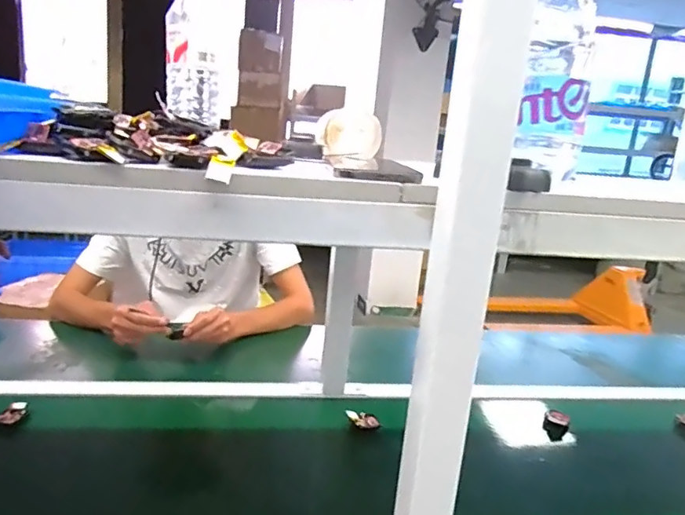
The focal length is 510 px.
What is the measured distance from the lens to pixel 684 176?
729mm

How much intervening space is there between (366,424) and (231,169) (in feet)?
1.803

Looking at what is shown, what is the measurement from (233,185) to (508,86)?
8.51 inches

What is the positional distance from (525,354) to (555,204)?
82.1 cm

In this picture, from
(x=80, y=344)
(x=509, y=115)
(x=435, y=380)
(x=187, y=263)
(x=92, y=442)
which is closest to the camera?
(x=509, y=115)

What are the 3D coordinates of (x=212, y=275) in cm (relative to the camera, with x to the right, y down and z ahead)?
(-31.0, 4.2, 119.8)

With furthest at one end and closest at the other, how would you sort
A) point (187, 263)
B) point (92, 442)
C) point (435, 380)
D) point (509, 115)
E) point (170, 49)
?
1. point (187, 263)
2. point (92, 442)
3. point (170, 49)
4. point (435, 380)
5. point (509, 115)

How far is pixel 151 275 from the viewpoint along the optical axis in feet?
3.713

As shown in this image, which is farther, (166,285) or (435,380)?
(166,285)

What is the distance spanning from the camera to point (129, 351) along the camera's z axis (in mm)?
991

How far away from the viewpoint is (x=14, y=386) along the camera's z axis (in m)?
0.804

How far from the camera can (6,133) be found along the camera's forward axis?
393mm

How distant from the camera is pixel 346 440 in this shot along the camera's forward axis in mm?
806

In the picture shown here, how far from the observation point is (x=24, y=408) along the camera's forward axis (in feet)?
2.423

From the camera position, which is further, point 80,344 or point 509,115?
point 80,344

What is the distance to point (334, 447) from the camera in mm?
803

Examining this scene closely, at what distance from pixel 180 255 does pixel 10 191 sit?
0.845m

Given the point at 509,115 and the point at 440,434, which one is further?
the point at 440,434

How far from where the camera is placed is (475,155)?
38.6 centimetres

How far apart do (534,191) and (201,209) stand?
0.910ft

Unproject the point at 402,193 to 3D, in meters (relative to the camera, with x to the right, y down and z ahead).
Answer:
(0.049, -0.053, 0.424)

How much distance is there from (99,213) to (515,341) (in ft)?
3.354

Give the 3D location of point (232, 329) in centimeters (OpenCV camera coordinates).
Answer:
(-22.4, 14.6, 102.9)
